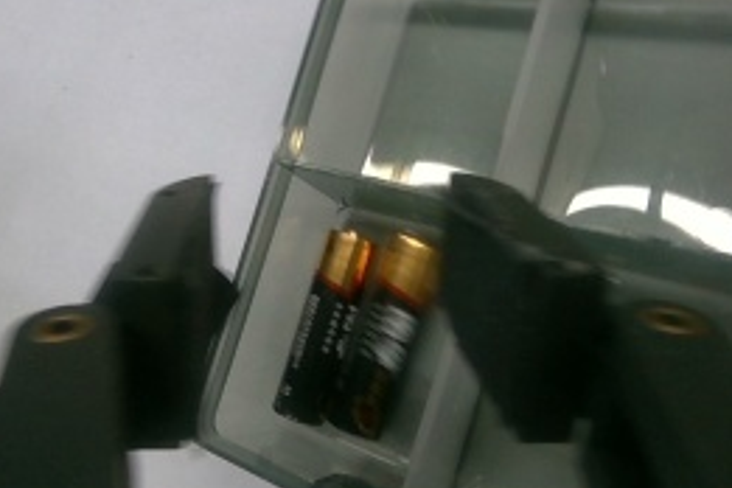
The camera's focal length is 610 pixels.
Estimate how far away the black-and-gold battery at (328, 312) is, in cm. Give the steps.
True size ≈ 5.0 cm
Endpoints: (295, 420), (355, 230)
Size in the image = √((355 - 295)² + (420 - 230)²) = 199 px
Distance from the camera = focal length × true size / size in the image = 610 × 5.0 / 199 = 15.3 cm
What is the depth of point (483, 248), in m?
0.084
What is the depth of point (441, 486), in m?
0.132
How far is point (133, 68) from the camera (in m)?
0.222
